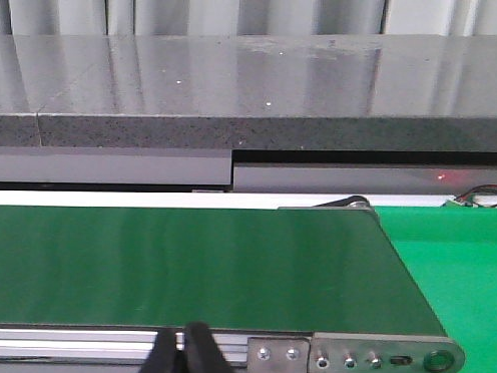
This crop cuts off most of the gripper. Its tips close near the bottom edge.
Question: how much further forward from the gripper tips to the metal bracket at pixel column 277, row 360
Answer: Looks like 13.6 cm.

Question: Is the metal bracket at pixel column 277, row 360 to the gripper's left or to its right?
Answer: I'm going with right.

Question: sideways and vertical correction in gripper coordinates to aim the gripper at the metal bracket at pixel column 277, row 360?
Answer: Move 5.1 cm to the right and 9.5 cm down.

